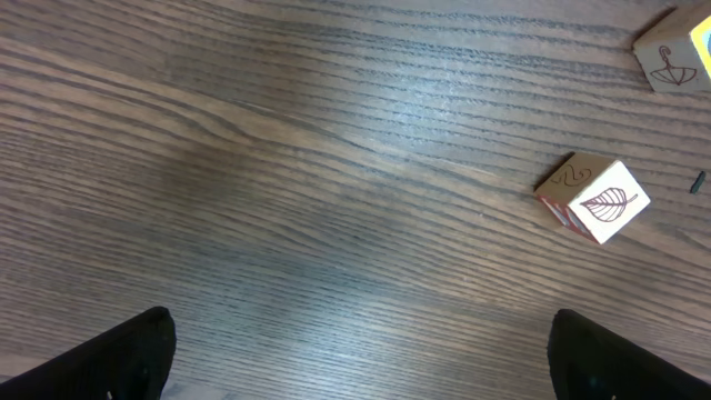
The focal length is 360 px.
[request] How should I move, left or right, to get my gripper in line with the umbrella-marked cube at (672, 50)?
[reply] Easy: right.
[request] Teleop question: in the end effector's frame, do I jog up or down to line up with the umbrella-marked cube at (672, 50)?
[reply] Shift up.
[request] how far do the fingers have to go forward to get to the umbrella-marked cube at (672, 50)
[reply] 10.4 cm in the pointing direction.
